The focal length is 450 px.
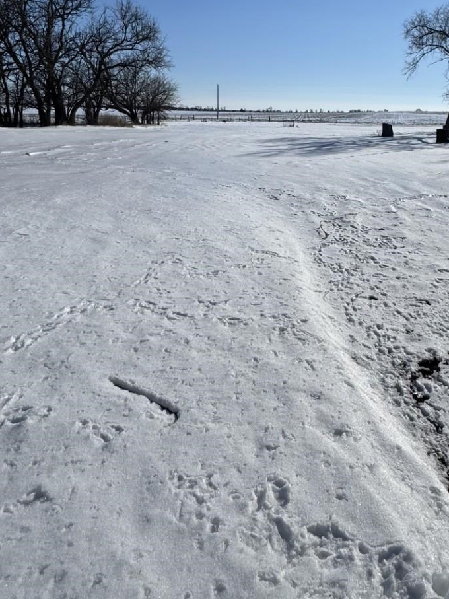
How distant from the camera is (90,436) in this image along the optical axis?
7.79 ft

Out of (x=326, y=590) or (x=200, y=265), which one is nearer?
(x=326, y=590)

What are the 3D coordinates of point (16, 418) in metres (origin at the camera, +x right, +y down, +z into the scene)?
(-0.95, 0.49, 2.45)

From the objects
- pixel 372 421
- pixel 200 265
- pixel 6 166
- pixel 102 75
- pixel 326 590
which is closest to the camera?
pixel 326 590

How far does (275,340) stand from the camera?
120 inches

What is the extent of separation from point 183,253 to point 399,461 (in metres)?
2.53

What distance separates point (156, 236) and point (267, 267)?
1.27 m

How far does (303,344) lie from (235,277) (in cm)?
99

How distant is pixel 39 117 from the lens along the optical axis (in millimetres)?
26485

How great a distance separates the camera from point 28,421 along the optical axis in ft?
8.00

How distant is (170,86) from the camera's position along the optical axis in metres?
45.5

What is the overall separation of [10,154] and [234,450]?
9065 millimetres

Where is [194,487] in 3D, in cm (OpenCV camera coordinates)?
(-10, 72, 218)

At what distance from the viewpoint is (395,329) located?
11.1 ft

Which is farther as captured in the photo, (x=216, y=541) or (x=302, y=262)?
(x=302, y=262)

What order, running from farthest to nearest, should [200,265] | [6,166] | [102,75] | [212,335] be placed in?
[102,75], [6,166], [200,265], [212,335]

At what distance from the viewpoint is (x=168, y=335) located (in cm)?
308

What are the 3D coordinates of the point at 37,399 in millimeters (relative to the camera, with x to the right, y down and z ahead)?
(-909, 427, 2555)

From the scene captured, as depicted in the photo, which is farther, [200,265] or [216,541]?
[200,265]

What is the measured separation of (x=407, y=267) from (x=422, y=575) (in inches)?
113

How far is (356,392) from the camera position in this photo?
272 cm

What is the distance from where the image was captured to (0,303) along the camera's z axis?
3349 mm

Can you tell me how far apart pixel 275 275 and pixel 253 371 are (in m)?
1.27
